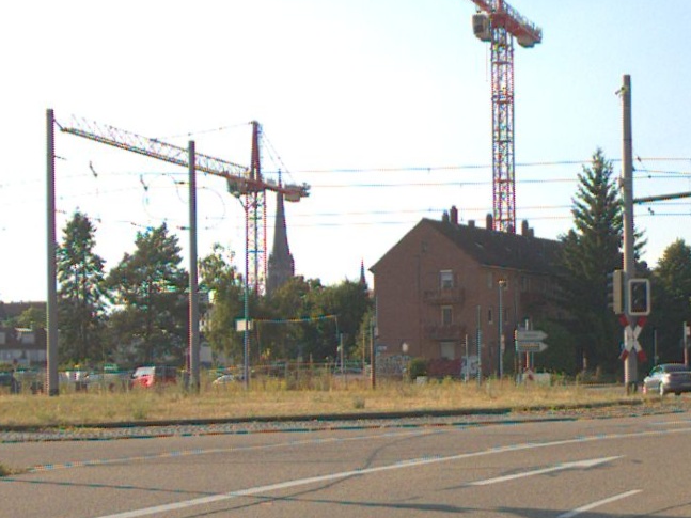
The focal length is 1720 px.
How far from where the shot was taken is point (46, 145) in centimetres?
5401

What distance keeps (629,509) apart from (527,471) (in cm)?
469

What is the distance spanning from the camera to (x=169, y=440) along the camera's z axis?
28.6 meters

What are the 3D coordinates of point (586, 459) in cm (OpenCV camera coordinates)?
(327, 260, 2318)

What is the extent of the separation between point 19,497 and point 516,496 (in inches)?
208

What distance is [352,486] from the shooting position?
19520 millimetres

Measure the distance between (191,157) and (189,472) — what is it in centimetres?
4110

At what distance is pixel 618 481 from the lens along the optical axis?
65.2ft

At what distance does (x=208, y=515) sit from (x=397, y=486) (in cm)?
339

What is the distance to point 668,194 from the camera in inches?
1895

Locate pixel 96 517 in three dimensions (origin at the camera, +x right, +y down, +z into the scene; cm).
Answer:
(-233, 231, 1626)

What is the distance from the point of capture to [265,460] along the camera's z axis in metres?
23.6

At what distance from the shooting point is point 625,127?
159 ft

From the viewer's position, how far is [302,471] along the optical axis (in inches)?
861

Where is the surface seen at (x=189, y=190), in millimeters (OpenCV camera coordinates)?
(-5499, -2312, 62131)

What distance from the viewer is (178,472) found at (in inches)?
858

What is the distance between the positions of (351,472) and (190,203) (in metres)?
41.1

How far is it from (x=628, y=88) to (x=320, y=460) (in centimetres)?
2703
